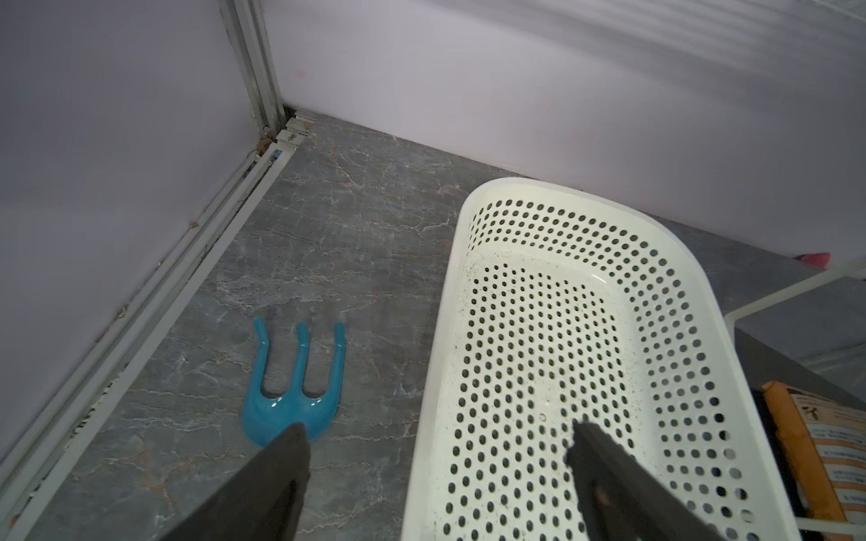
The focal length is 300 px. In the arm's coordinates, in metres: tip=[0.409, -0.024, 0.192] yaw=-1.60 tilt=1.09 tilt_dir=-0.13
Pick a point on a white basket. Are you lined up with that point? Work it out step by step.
White basket: at (582, 327)
Where the gripper would land if lowered straight down: (394, 473)
Gap right in the image ≈ 0.192 m
Gap up in the image ≈ 0.127 m
Image right, in the arm's axes = (cos(yaw), sin(yaw)) = (cos(-1.60), sin(-1.60)) = (-0.029, -1.000)
Image up, in the arm's axes = (-sin(yaw), cos(yaw)) = (1.000, -0.029)
Move = gap right * image right + gap up * image up = 0.192 * (-0.029, -1.000) + 0.127 * (1.000, -0.029) = (0.121, -0.196) m
New position = tip + move = (0.409, -0.024) + (0.121, -0.196) = (0.530, -0.220) m
Distance to move = sqrt(0.121^2 + (-0.196)^2) = 0.230 m
Lined up (within 0.02 m)? 0.230 >= 0.02, so no
